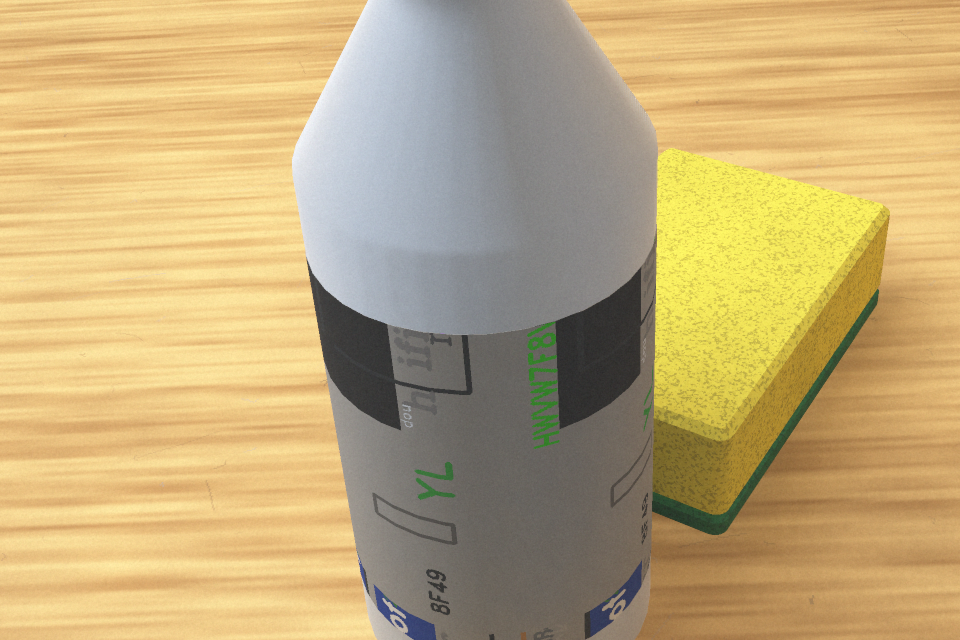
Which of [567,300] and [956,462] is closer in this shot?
[567,300]

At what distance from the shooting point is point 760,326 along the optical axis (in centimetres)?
34.6

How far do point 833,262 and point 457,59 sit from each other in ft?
0.557

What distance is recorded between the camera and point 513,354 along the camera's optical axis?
244 millimetres

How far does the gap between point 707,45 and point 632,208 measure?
12.06 inches

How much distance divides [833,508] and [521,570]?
10.1 centimetres

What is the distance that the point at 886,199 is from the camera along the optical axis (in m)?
0.444

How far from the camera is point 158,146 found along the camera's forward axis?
0.498m

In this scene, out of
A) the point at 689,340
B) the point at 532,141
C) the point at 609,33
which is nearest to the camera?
the point at 532,141

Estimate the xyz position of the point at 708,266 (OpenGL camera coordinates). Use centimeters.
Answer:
(5.9, 1.4, -36.6)

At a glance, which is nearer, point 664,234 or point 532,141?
point 532,141

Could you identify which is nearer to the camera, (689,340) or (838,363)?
(689,340)

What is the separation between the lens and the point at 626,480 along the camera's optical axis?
28.0cm

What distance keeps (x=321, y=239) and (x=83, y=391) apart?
0.175m

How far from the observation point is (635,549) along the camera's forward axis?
11.71 inches

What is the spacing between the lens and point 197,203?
468mm

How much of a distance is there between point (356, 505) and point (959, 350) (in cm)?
18.5

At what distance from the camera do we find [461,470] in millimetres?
262

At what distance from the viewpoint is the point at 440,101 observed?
227 millimetres

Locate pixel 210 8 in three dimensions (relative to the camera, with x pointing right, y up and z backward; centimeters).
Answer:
(-11.1, 12.8, -58.2)

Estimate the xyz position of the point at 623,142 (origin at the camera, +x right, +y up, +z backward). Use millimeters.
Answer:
(24, 30, -241)

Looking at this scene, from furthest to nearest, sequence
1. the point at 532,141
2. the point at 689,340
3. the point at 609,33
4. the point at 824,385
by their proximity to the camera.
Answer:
1. the point at 609,33
2. the point at 824,385
3. the point at 689,340
4. the point at 532,141

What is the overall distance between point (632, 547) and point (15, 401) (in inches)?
7.51
